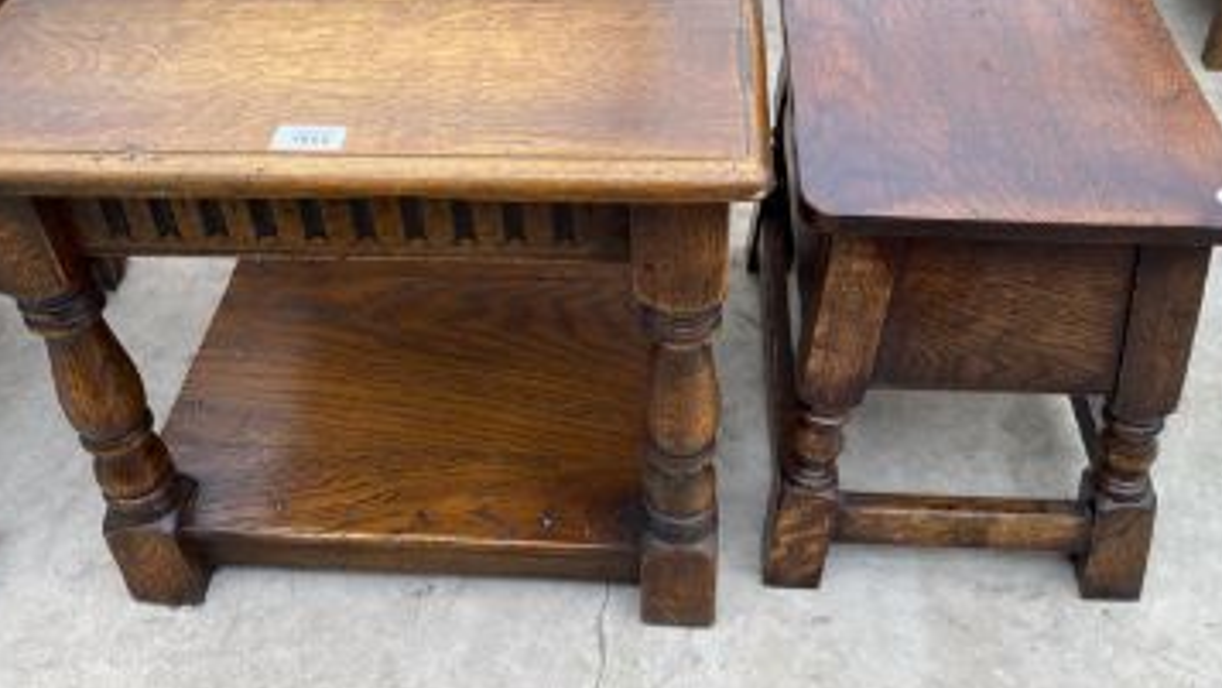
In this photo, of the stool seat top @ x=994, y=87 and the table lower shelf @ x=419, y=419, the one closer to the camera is the stool seat top.
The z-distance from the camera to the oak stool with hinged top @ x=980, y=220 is 1.0 m.
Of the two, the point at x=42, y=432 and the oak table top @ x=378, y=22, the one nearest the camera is the oak table top @ x=378, y=22.
